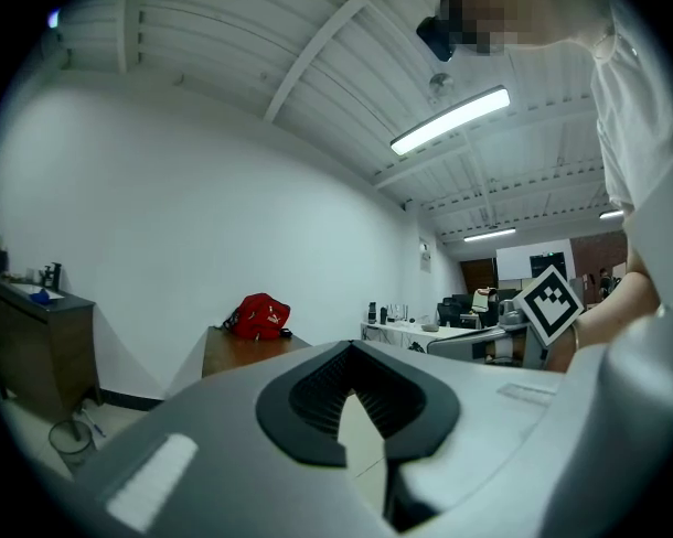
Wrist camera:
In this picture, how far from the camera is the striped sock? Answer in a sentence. I don't see the striped sock anywhere in the frame.
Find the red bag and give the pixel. column 257, row 318
